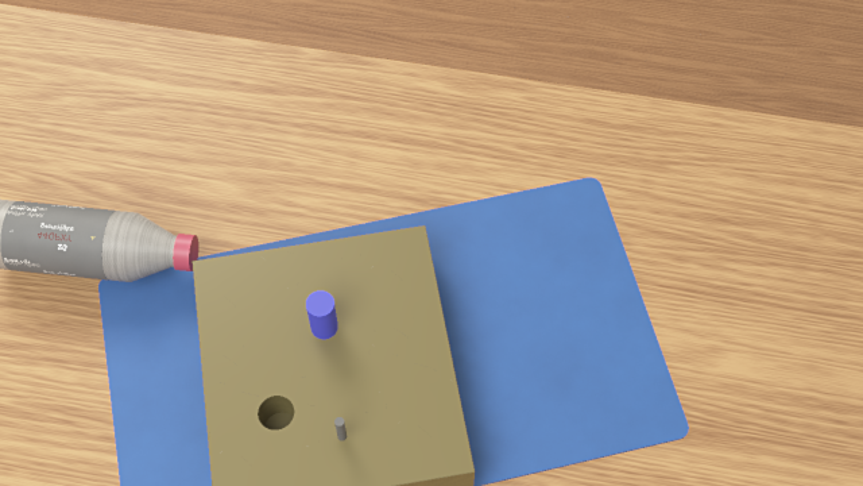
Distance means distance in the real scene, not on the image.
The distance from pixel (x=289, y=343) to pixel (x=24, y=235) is 23.3 centimetres.
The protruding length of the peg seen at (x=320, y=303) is 4.1 centimetres.
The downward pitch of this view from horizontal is 61 deg.
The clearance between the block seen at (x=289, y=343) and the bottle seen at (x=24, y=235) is 0.5 centimetres.
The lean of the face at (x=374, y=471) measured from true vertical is 90 deg.
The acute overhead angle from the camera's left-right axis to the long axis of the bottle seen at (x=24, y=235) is 6 deg.
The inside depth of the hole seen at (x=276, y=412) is 3.6 centimetres.
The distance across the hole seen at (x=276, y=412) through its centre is 2.7 centimetres.
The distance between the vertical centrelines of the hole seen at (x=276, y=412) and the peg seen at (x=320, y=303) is 7.8 centimetres.
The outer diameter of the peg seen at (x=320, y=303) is 2.1 centimetres.
